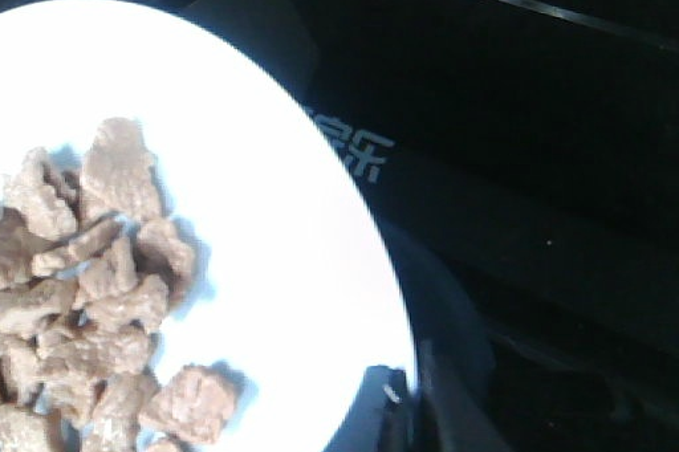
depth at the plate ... 13 centimetres
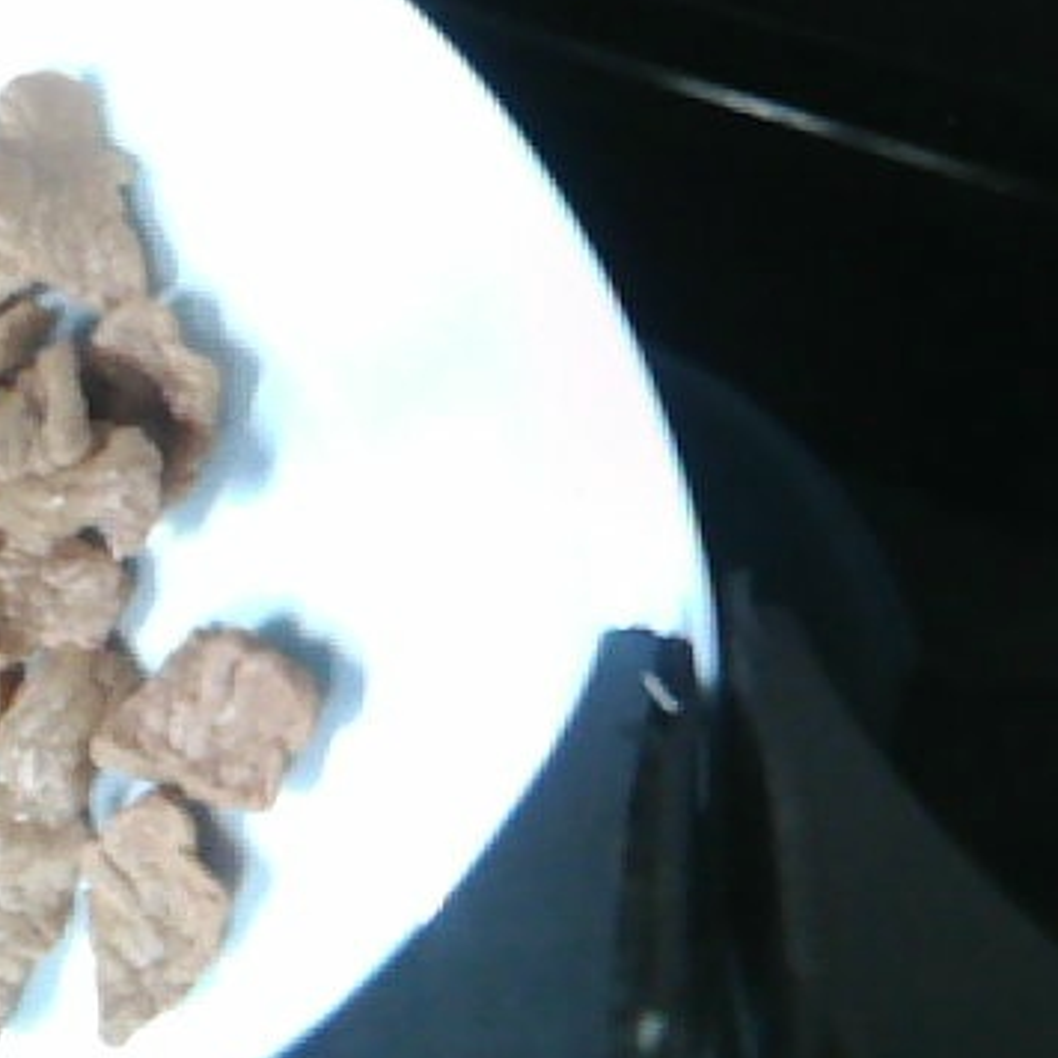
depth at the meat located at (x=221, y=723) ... 14 centimetres
